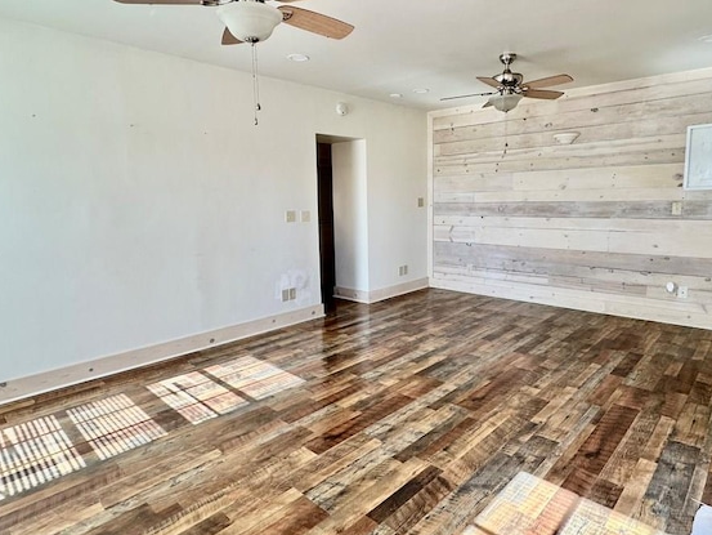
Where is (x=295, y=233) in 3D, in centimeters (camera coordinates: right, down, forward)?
(-65, -37, 489)

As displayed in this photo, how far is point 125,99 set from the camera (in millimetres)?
3580

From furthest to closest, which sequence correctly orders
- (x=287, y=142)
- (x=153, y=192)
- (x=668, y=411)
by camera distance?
(x=287, y=142), (x=153, y=192), (x=668, y=411)

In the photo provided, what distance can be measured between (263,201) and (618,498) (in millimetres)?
3734

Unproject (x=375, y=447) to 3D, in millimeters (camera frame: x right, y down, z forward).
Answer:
(110, 1002, 2512)

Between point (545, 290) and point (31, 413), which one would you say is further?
point (545, 290)

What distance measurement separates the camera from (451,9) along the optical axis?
111 inches

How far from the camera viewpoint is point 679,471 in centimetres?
222

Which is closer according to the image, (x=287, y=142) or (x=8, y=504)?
(x=8, y=504)

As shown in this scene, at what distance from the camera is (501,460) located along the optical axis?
2365mm

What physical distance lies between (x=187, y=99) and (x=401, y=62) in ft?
6.25

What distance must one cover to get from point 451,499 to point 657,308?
391cm

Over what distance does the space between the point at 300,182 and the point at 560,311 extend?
11.1 feet

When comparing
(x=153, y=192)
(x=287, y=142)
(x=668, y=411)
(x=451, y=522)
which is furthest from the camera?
(x=287, y=142)

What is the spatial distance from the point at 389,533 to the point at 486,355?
2.24 meters

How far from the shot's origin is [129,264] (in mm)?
3725

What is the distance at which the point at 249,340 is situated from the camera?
4444 mm

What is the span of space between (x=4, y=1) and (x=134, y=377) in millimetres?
2647

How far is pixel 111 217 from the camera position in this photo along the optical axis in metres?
3.59

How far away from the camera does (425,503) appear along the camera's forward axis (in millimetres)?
2062

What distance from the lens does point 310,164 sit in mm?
4937

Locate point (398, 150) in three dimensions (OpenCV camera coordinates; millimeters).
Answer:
(578, -1585, 6003)

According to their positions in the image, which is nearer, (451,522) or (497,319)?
(451,522)
